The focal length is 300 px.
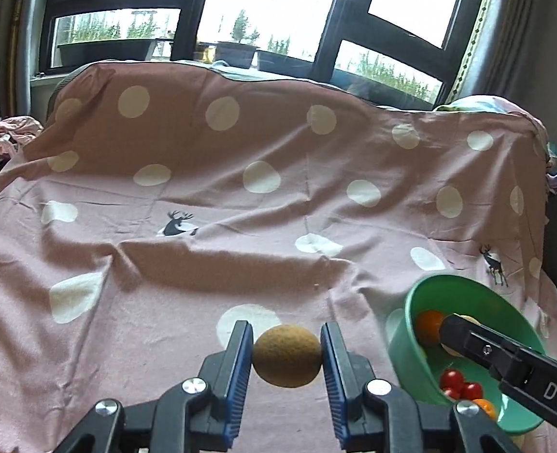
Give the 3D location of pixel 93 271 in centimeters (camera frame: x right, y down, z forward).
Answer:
(-19.3, 4.2, 26.4)

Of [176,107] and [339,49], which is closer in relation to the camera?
[176,107]

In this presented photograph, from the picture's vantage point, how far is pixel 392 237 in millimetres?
491

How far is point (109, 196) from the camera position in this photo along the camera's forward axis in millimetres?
419

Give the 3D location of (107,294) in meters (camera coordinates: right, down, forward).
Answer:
(-0.172, 0.063, 0.254)

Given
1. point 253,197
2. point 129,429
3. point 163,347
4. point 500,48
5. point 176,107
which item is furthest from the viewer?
point 500,48

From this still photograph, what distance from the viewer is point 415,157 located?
595 mm

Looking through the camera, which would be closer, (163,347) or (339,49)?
(163,347)

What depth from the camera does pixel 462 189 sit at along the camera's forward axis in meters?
0.56

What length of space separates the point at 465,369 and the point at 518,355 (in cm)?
27.5

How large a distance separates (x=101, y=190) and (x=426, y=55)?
141.9cm

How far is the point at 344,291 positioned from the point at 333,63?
1.12m

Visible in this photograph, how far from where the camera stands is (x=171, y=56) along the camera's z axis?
98.3cm

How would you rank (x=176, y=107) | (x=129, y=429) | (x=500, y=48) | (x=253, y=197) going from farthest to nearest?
1. (x=500, y=48)
2. (x=176, y=107)
3. (x=253, y=197)
4. (x=129, y=429)

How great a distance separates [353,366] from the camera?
8.5 centimetres

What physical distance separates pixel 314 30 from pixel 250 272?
1.19 meters

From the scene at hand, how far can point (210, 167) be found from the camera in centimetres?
51.9

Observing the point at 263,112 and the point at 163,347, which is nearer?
the point at 163,347

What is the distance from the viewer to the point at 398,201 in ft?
1.85

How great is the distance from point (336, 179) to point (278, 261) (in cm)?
27.6

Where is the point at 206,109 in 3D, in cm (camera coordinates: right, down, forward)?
(-14.2, -23.1, 54.0)

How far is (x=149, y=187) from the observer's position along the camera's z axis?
464 mm

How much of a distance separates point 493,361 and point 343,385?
79 millimetres
